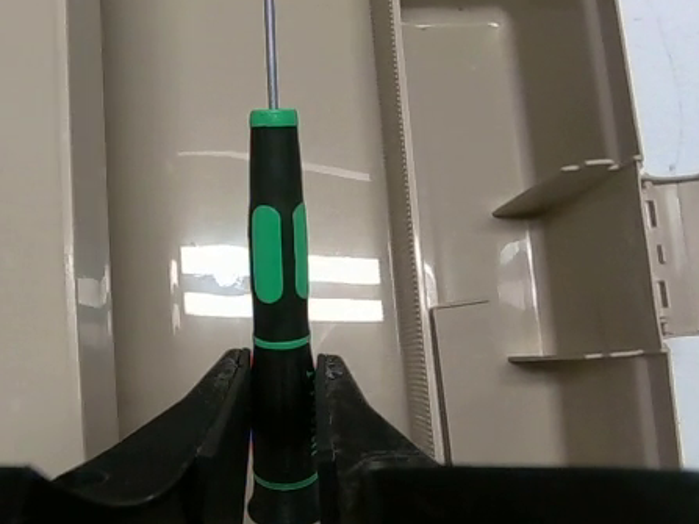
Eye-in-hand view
Is the black-green screwdriver at 277,277 out past 8.7 centimetres from the camera?

yes

Depth estimate for the surface at 421,379, please. I need it in centimetres. Tell me briefly.

The surface at 421,379 has a depth from the camera of 26.9 centimetres.

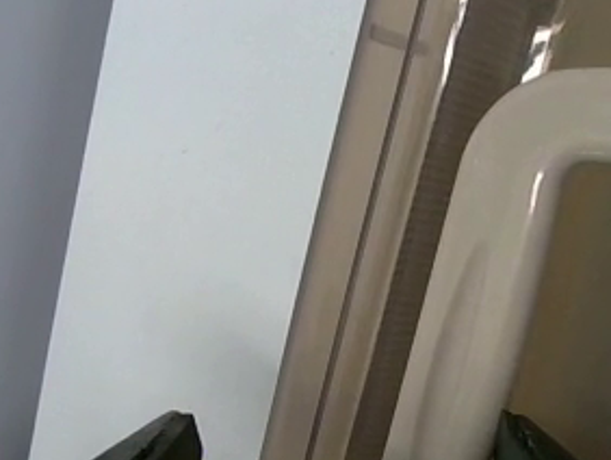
Is the surface at 414,387 out past 7 centimetres from the camera?

yes

Depth estimate for the white handle at 447,458, please. I need it in centimetres. Tell me briefly.

The white handle at 447,458 has a depth from the camera of 14.4 centimetres.

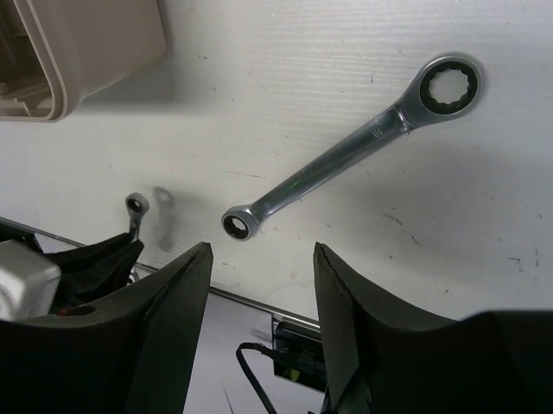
Is the long wrench at 346,155 out past 10 centimetres from the camera?

yes

Depth estimate for the surface at 448,110, please. I need it in centimetres. Tell me briefly.

The surface at 448,110 has a depth from the camera of 19.5 centimetres.

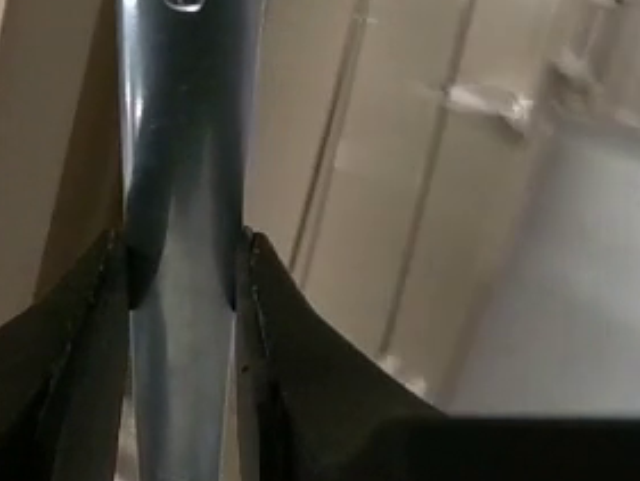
Is the longer silver wrench at 178,1 out past 26 centimetres from the camera?

no

Depth estimate for the surface at 153,286, please. I need it in centimetres. Tell me briefly.

The surface at 153,286 has a depth from the camera of 13.9 centimetres.

